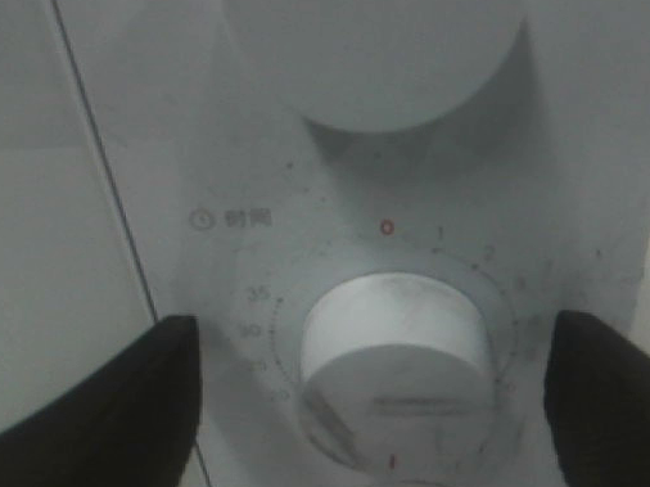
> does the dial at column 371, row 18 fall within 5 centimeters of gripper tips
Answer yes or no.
no
